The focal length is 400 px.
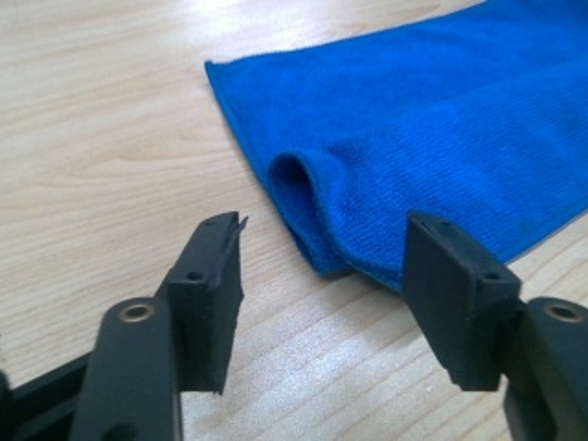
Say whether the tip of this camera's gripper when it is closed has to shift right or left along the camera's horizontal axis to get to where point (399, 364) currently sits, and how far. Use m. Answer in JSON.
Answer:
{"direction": "right", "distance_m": 0.031}

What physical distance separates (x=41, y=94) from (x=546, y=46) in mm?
314

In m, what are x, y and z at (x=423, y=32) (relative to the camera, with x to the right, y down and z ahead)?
(0.087, -0.127, 0.271)

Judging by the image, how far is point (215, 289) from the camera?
0.072m

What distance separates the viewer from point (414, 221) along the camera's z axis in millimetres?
97

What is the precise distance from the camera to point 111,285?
147 mm

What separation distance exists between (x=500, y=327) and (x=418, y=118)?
0.140 metres

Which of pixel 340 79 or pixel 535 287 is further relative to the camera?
pixel 340 79

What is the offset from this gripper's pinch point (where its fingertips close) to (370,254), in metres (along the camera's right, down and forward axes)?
(0.023, 0.005, 0.038)

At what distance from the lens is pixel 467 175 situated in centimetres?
18.3

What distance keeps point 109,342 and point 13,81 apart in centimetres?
21.7

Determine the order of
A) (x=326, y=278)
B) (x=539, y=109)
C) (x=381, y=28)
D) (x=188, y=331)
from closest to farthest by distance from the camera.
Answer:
1. (x=188, y=331)
2. (x=326, y=278)
3. (x=539, y=109)
4. (x=381, y=28)

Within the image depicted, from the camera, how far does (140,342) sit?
2.38 inches

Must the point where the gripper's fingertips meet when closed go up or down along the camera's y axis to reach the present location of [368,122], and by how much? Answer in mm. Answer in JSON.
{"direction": "up", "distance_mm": 59}

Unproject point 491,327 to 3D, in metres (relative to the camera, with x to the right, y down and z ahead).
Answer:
(0.036, 0.020, 0.074)

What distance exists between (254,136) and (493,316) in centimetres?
14.8

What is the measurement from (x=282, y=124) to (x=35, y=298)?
0.437ft

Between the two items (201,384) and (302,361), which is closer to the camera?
(201,384)

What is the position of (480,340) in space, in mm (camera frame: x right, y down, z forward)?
(35, 22, 75)

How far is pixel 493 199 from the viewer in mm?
181

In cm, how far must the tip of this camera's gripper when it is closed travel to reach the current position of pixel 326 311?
4.4

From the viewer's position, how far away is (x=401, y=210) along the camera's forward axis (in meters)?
0.166

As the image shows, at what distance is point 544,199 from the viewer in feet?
0.616

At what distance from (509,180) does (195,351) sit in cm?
17.1

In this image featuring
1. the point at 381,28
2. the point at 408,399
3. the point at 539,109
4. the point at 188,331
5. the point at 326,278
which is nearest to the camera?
the point at 188,331

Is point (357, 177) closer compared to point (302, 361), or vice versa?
point (302, 361)

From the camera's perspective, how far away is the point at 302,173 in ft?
0.576
